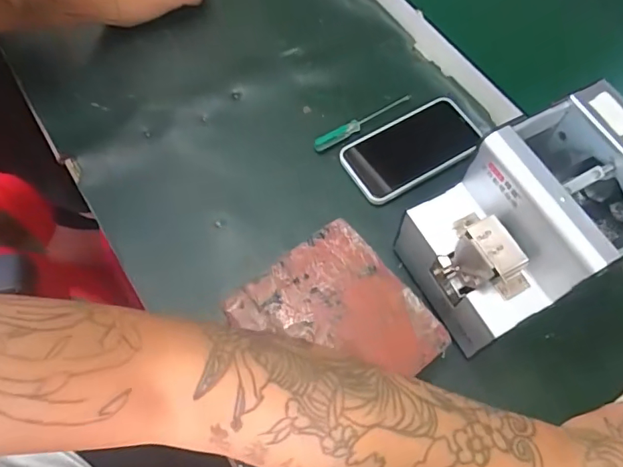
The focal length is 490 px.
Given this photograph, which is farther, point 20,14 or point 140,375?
point 20,14

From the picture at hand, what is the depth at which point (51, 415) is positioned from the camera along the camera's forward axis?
0.798 ft

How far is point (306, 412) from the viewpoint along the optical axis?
0.939 feet

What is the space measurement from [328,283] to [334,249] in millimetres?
32

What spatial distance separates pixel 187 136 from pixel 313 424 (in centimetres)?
35.4

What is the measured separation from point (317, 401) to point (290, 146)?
1.022ft

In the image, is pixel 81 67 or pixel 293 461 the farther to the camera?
pixel 81 67

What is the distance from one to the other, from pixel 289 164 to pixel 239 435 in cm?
30.1

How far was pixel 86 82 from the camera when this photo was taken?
559 mm

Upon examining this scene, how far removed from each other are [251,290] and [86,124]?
0.28 m

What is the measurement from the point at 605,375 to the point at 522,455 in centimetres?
18.3

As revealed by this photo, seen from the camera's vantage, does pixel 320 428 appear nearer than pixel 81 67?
Yes

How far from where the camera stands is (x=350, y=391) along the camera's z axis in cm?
29.7

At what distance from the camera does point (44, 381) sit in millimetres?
243

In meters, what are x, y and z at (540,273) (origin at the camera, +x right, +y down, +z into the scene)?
(0.177, 0.031, 0.371)

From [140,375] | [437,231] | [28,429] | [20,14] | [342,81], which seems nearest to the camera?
[28,429]

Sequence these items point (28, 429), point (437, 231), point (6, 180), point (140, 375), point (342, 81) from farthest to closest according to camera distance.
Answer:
point (6, 180), point (342, 81), point (437, 231), point (140, 375), point (28, 429)

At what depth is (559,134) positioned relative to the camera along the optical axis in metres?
0.40

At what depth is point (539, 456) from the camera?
292 millimetres

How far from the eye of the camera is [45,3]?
19.67 inches

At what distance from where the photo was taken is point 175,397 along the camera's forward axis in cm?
28.6

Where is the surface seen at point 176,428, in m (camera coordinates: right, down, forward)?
(-0.079, 0.115, 0.297)

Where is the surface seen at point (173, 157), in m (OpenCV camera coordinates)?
(-0.142, -0.079, 0.524)
